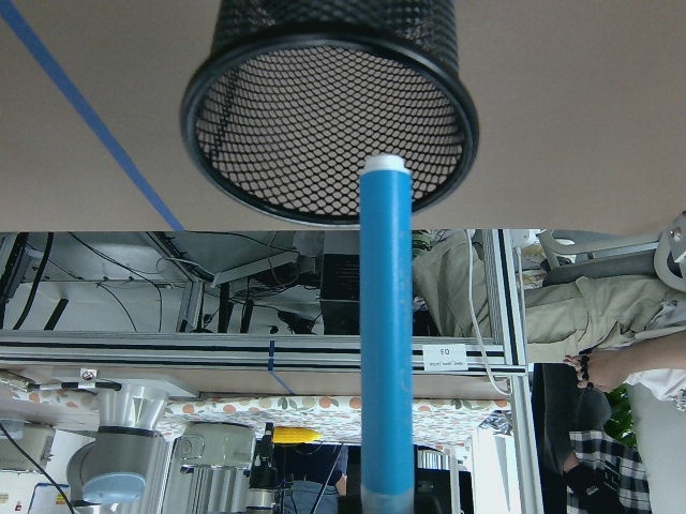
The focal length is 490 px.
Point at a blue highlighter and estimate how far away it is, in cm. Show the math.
Location: (386, 321)
Opposite edges: (360, 334), (411, 333)
Span in pixels = sqrt((411 - 360)^2 + (334 - 333)^2) = 51 px
True span: about 1.2 cm
Depth = focal length * true span / span in pixels = 490 * 1.2 / 51 = 11.5 cm
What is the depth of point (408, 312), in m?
0.118
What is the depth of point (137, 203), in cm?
47.1
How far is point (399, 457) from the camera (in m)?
0.117
